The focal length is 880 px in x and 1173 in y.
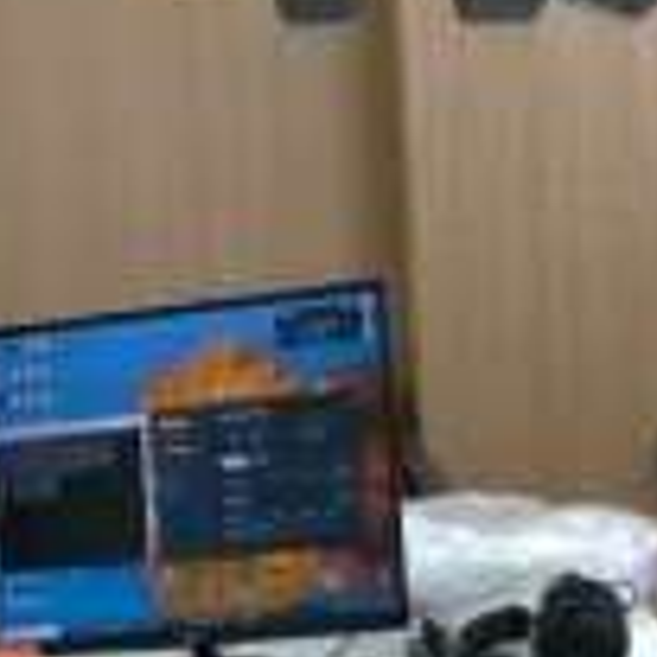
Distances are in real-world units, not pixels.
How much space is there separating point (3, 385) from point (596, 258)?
6.760 feet

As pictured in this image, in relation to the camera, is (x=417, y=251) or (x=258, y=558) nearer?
(x=258, y=558)

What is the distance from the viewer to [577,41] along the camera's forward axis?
270.9 cm

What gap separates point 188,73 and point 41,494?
6.085ft

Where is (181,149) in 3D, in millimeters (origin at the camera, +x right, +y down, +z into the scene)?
(-478, -438, 2802)

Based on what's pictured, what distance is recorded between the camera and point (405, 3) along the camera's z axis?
102.95 inches

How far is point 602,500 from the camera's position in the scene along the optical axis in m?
2.799

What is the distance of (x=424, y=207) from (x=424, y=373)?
1.227ft

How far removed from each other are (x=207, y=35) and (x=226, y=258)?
547 mm

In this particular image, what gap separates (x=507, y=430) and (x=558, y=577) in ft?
5.172

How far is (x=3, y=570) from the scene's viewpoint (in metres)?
1.107

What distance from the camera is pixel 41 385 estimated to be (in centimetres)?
111.2

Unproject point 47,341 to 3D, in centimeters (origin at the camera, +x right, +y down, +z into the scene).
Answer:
(-36.8, 1.3, 111.4)

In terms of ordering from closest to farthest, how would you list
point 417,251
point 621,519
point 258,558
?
1. point 258,558
2. point 621,519
3. point 417,251

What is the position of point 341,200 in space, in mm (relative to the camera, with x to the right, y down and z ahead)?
(36, -317, 2895)

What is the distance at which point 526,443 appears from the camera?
8.982ft

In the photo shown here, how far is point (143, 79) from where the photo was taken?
2.764m

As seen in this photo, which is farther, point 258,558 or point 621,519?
point 621,519

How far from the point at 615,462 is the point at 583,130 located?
0.773 meters

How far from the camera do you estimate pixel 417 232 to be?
264.8 centimetres

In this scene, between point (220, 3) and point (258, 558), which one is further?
point (220, 3)

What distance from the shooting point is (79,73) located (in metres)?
2.726

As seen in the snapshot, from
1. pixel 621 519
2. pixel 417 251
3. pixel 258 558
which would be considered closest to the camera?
pixel 258 558
